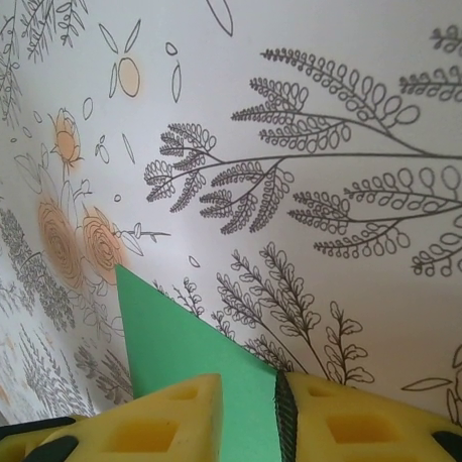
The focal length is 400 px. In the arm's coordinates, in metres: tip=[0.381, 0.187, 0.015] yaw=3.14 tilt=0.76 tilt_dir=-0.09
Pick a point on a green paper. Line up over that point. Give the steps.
Green paper: pixel (172, 346)
Going straight down, the gripper lands at: (268, 378)
Offset right in the image ≈ -0.040 m
Offset up in the image ≈ -0.011 m (measured parallel to the ground, though from here the point appears above the landing spot)
Image right, in the arm's axes = (cos(yaw), sin(yaw)) = (cos(3.14), sin(3.14)) = (-1.000, 0.002)
Image up, in the arm's axes = (-sin(yaw), cos(yaw)) = (-0.002, -1.000)
Move = offset right · image right + offset up · image up = -0.040 · (-1.000, 0.002) + (-0.011) · (-0.002, -1.000) = (0.040, 0.011) m
Target = tip + move = (0.381, 0.187) + (0.040, 0.011) = (0.421, 0.198) m
Length of the move = √(0.040² + 0.011²) = 0.041 m
Lined up before the move (within 0.02 m)? 0.041 ≥ 0.02, so no
